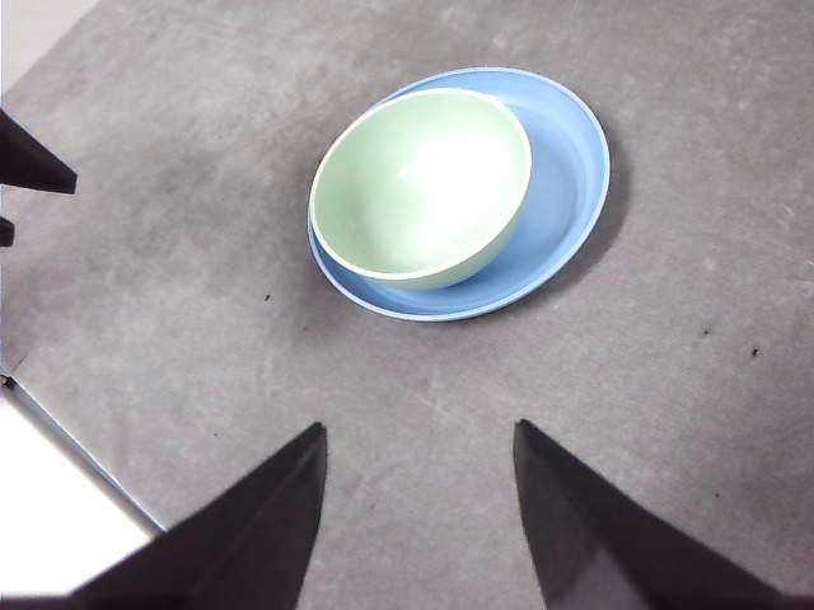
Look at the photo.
Along the line the hand is pointing, how far ahead of the fingertips does the bowl at [420, 183] lie? Answer: 0.294 metres
Figure out whether the white strip at [52, 508] lies left or right of the hand. Answer: left
Exercise: find the lateral displacement from the fingertips to the plate at [572, 165]. Answer: right: 0.101 metres
Along the direction of approach, how far does the white strip at [52, 508] lie ahead of the tips? Answer: 0.198 metres
Estimate the distance from the camera to the plate at [572, 165]. Answer: 0.374 metres
